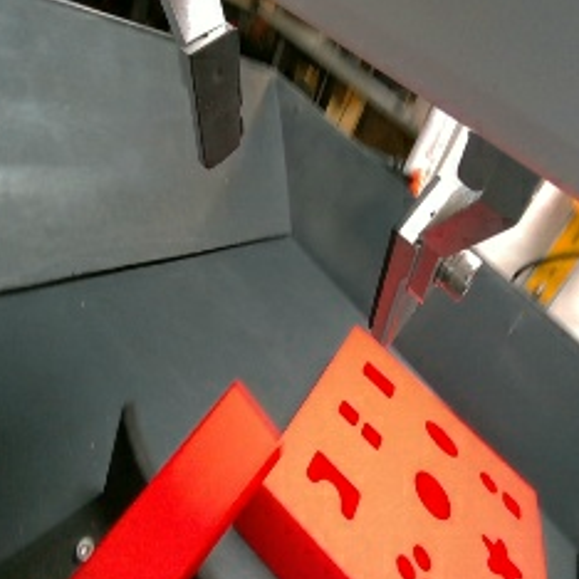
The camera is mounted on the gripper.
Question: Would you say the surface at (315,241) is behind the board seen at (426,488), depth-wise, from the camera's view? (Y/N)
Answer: Y

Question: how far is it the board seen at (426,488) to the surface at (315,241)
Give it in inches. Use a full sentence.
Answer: The surface at (315,241) lies at a distance from the board seen at (426,488) of about 13.7 inches.

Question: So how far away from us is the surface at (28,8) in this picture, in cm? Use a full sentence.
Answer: From where the picture was taken, the surface at (28,8) is about 35.6 centimetres away.

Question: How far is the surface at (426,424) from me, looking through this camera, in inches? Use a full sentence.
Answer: Along the camera's viewing axis, the surface at (426,424) is 15.9 inches out.

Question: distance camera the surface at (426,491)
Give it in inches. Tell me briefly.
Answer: The depth of the surface at (426,491) is 13.7 inches.

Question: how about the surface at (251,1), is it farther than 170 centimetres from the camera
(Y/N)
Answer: N

